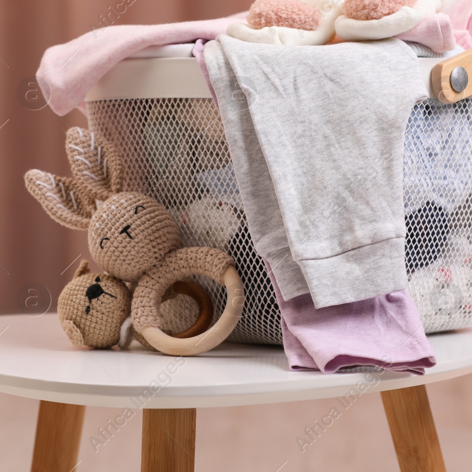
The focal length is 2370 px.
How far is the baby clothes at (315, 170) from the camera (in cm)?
137.9
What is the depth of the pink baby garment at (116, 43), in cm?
145.4
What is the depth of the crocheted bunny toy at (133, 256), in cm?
143.0
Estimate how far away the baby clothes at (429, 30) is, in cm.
141.9
